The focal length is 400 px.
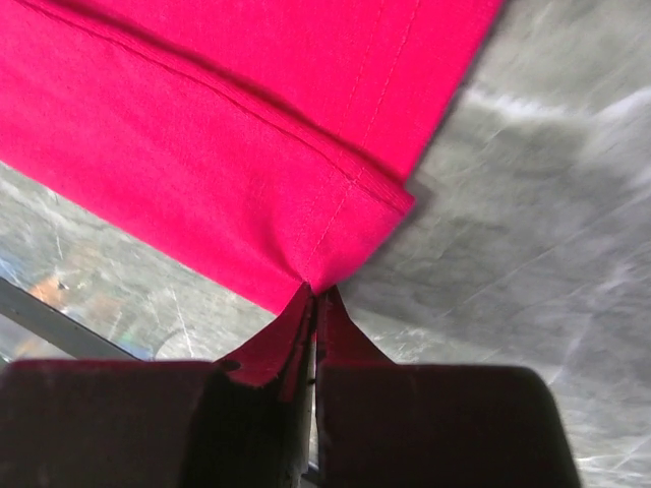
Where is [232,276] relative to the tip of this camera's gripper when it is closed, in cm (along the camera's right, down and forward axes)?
(-3.7, -0.4, 1.7)

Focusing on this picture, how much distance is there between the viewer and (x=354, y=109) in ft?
0.316

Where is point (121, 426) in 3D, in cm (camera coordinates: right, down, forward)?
(-1.6, 1.4, 3.1)

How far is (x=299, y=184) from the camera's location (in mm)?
118

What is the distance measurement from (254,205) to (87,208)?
0.333 ft

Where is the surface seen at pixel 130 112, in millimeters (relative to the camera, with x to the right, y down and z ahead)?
(-67, -43, 131)

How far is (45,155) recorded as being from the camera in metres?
0.170

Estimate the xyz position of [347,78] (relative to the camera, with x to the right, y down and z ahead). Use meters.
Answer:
(0.003, -0.038, 0.092)

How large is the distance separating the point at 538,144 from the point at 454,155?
0.018 m

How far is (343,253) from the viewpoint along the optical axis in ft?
0.413

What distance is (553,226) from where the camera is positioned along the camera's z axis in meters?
0.094

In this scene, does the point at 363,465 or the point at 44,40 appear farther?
the point at 44,40

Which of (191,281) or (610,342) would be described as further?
(191,281)

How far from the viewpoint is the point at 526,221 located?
0.316 feet

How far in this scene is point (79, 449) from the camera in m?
0.030

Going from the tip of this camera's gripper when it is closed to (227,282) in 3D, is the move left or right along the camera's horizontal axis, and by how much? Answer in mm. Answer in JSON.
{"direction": "left", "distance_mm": 40}

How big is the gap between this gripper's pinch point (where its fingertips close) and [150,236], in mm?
82

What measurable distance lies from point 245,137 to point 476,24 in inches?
2.68

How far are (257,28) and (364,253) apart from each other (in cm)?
6.8

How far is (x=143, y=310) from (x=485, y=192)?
232 mm

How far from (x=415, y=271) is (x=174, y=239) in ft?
0.337

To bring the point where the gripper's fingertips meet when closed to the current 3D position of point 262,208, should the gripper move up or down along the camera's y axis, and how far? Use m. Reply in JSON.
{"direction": "up", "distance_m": 0.029}

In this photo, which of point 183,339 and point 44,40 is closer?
point 44,40

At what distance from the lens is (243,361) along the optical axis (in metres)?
0.077

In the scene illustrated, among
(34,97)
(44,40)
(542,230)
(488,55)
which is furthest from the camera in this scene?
(34,97)

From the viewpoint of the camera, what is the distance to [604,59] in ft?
0.226

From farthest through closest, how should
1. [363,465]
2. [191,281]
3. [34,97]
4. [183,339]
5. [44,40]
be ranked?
[183,339] → [191,281] → [34,97] → [44,40] → [363,465]
